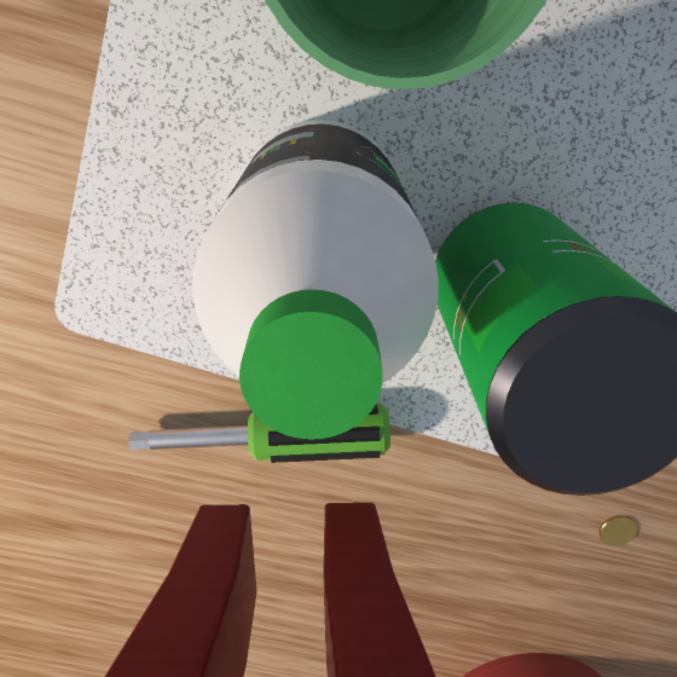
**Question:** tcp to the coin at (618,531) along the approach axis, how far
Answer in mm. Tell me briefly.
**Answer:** Estimated 191 mm.

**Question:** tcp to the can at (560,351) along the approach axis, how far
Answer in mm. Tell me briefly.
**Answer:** Estimated 68 mm.

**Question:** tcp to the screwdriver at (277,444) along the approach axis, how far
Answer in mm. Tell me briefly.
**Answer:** Estimated 164 mm.

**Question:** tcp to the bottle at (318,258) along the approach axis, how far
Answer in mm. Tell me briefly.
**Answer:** Estimated 51 mm.

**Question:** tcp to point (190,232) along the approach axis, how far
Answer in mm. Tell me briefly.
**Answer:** Estimated 189 mm.

